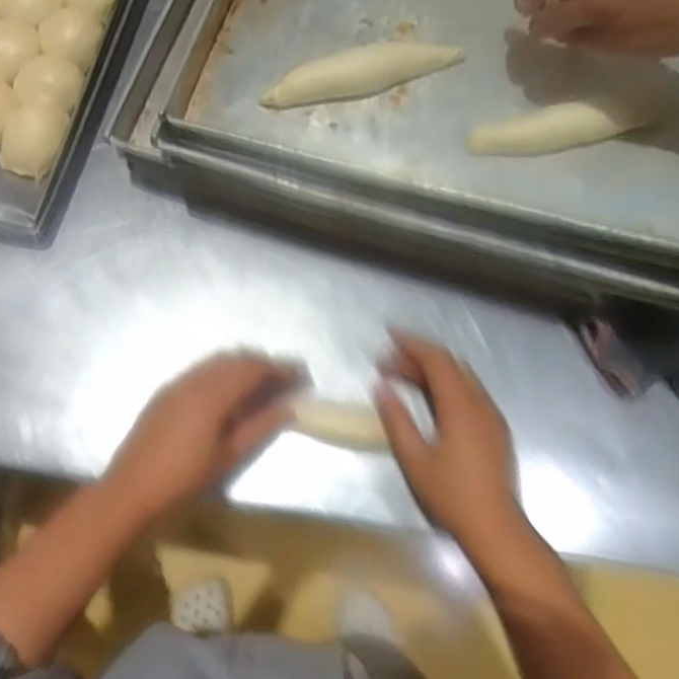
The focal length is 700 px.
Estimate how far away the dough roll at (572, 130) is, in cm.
46.8
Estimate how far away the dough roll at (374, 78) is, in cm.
49.3
